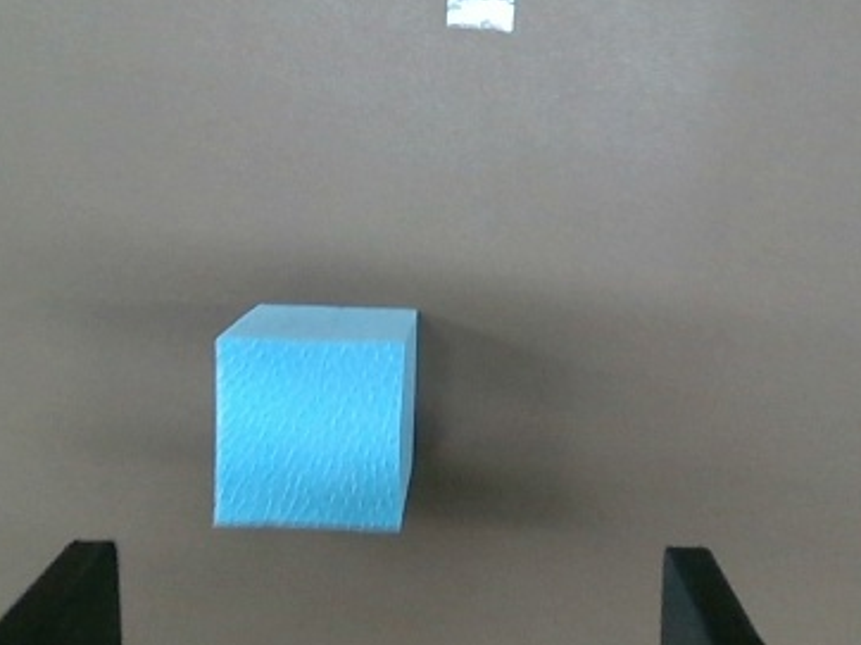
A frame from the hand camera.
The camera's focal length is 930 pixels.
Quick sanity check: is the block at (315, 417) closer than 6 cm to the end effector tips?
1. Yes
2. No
2
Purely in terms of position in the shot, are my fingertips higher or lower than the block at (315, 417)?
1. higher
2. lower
2
